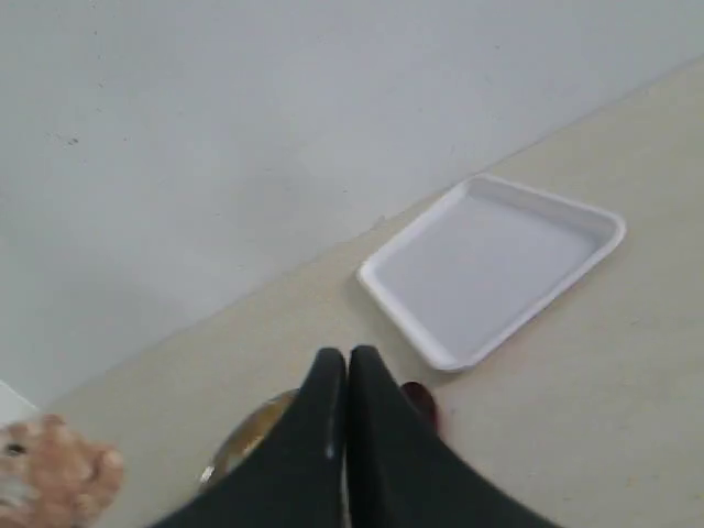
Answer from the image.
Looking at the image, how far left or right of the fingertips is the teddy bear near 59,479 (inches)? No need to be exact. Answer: 9 inches left
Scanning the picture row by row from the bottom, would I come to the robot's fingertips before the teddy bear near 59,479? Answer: no
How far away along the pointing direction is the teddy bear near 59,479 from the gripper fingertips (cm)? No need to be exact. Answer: 23 centimetres
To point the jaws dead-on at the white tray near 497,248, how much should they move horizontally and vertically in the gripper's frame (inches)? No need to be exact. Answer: 6 inches right / 5 inches down
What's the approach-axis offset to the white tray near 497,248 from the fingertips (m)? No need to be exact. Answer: 0.39 metres
